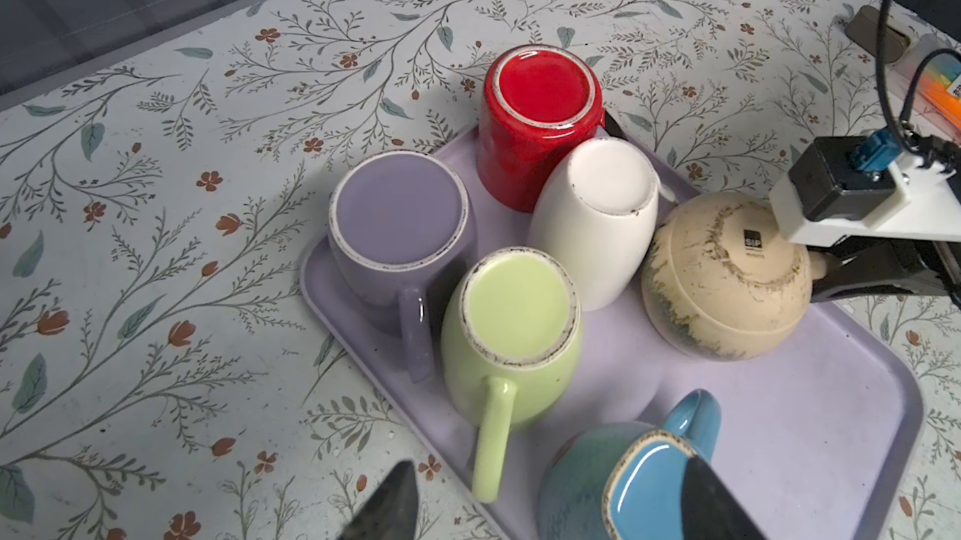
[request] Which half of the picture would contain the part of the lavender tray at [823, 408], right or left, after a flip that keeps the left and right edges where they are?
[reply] right
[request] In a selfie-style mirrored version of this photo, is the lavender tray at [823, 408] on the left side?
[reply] yes
